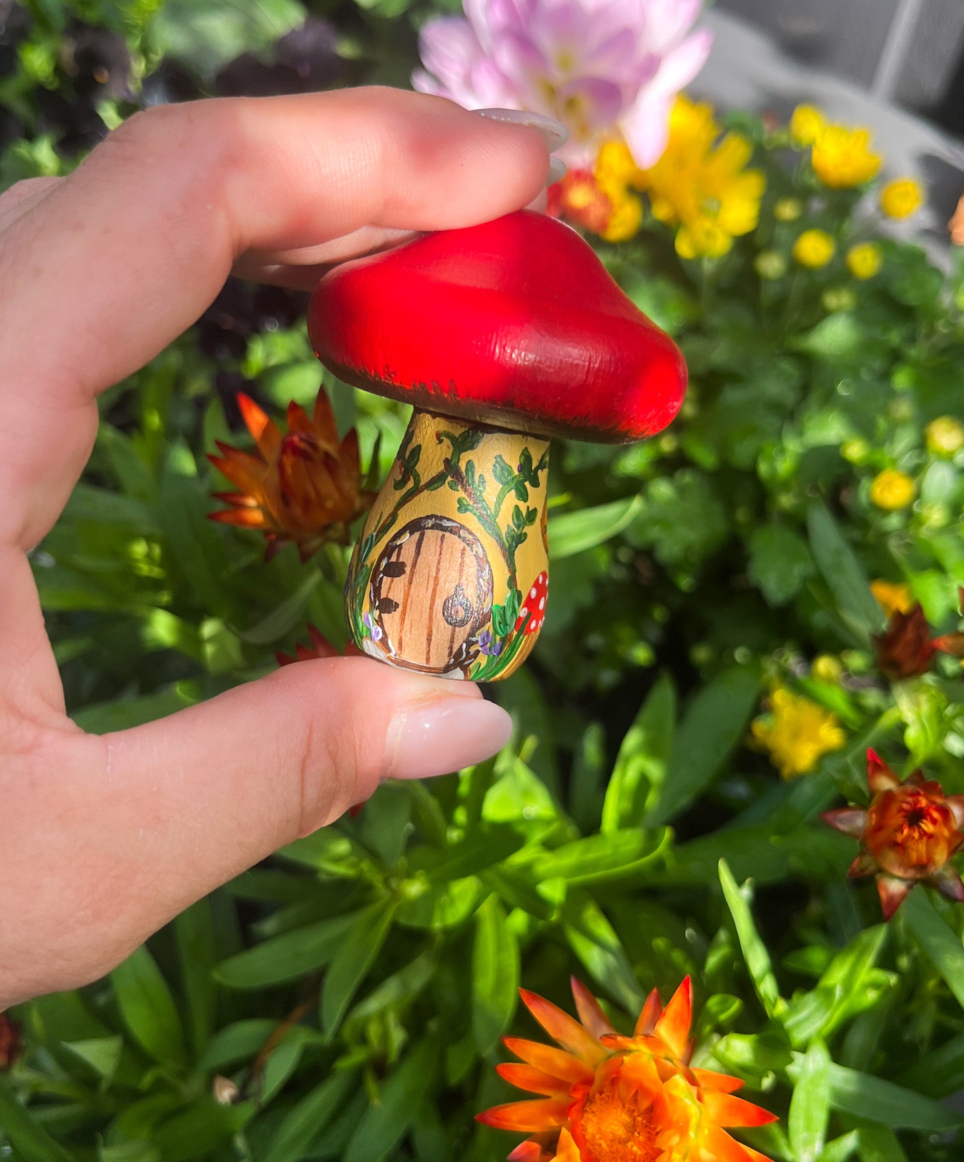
Operator: What is the length of the red mushroom cap at column 500, row 333 at its widest or tallest, whichever is longer?
(A) 8.4cm
(B) 26.2cm
(C) 14.8cm
(D) 4.7cm
Robot: (D)
Operator: the orange strawflower at column 293, row 479 how wide
(A) 2.9cm
(B) 5.3cm
Robot: (A)
Operator: I'm about to grab the wooden mushroom figurine. How wide is it?
(A) 8.7cm
(B) 4.5cm
(C) 1.2cm
(D) 2.4cm
Robot: (B)
Operator: I need the width of the mushroom stem.
(A) 7.4cm
(B) 2.6cm
(C) 4.4cm
(D) 1.5cm
Robot: (B)
Operator: The mushroom stem is how far from the camera?
(A) 16.1cm
(B) 26.6cm
Robot: (A)
Operator: How far from the camera would you say the orange strawflower at column 293, row 479 is?
(A) 5.2cm
(B) 18.2cm
(C) 12.0cm
(D) 7.9cm
Robot: (B)
